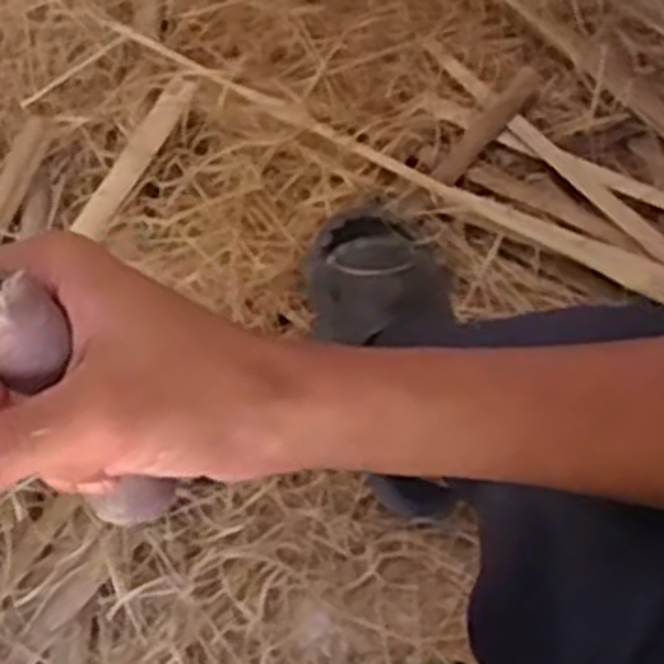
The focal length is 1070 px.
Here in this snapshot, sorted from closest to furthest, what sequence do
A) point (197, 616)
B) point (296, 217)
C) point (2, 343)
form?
1. point (2, 343)
2. point (197, 616)
3. point (296, 217)

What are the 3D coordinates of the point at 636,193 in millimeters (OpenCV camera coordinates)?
(298, -136, 1071)

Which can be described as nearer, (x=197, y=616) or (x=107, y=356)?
(x=107, y=356)

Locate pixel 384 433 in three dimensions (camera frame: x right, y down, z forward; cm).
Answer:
(1.8, 3.4, 36.9)

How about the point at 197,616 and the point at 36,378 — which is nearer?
the point at 36,378

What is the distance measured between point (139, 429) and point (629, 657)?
314 mm

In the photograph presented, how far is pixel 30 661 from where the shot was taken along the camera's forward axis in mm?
865

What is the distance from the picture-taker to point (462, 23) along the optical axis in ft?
3.85

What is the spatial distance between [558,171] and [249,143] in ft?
1.01

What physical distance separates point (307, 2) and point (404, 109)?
7.09 inches

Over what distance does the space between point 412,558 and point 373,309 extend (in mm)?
224

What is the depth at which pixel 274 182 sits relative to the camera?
105.3cm

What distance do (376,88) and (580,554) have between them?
71.9 centimetres

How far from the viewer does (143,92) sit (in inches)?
43.99

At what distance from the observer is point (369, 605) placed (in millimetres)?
957

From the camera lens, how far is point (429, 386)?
37.5 centimetres

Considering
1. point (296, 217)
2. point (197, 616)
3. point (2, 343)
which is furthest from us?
point (296, 217)

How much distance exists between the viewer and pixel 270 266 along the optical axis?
39.19 inches

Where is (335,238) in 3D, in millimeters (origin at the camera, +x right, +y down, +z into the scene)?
(3, -87, 996)

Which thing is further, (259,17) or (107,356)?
(259,17)

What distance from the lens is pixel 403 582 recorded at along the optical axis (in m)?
0.96

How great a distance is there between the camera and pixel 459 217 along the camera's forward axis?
106.3cm

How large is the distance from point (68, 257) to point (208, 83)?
2.654ft
